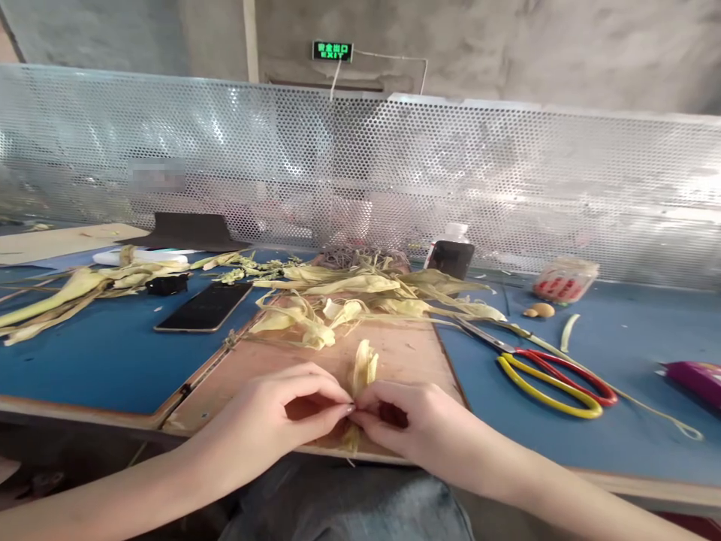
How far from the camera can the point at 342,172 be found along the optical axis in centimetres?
62.0

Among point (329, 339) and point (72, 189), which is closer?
point (329, 339)

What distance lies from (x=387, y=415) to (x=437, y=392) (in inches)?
2.30

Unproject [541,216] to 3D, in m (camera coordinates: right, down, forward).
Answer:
(0.464, -0.184, 0.634)

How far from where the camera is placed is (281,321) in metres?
0.317

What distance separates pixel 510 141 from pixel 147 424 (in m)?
0.836

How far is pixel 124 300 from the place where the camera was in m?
0.356

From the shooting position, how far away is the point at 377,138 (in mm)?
578

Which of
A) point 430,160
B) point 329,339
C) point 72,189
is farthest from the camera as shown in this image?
point 72,189

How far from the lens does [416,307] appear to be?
39.7cm

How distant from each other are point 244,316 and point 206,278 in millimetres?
173

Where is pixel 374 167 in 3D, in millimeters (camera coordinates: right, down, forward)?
(35, -343, 610)

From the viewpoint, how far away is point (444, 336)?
347 mm

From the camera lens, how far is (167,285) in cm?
37.3

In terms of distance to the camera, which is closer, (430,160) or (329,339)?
(329,339)

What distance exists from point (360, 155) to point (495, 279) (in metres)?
0.539

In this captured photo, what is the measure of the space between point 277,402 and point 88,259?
0.607m

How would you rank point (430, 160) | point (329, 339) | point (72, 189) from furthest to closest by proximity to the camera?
point (72, 189) > point (430, 160) > point (329, 339)

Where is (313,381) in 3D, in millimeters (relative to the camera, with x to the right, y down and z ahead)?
(-37, 114, 181)

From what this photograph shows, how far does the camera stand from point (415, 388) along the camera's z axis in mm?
179

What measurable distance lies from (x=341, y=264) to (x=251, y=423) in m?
0.479

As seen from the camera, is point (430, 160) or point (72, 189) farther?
point (72, 189)

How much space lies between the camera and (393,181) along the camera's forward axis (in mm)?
620
